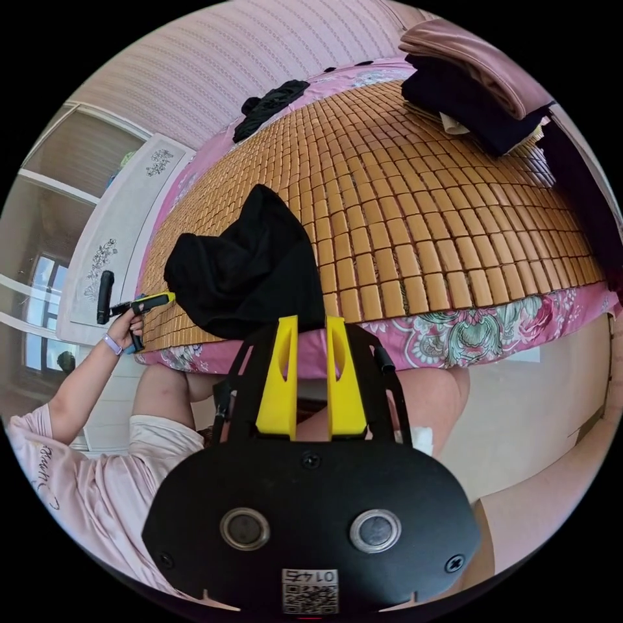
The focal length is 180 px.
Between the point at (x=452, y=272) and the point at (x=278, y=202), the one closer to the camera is the point at (x=452, y=272).
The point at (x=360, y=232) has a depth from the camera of 18.5cm.
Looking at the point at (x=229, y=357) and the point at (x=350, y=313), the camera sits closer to the point at (x=350, y=313).
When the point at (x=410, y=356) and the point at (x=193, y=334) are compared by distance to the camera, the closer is the point at (x=410, y=356).
